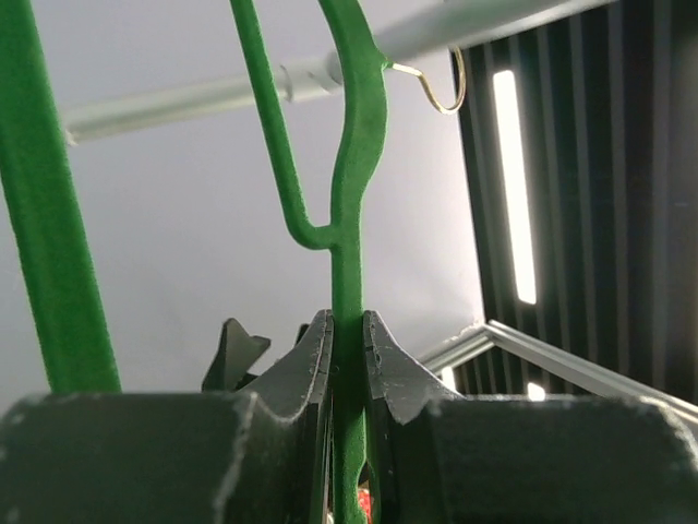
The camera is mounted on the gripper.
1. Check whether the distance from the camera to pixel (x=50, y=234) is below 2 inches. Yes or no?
No
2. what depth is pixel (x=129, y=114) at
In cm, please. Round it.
About 24 centimeters
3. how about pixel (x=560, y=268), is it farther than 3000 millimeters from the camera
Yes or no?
No
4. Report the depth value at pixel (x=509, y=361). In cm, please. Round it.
About 261 centimeters
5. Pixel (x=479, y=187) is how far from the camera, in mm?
About 2265 millimeters
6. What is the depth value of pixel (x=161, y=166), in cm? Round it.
About 53 centimeters
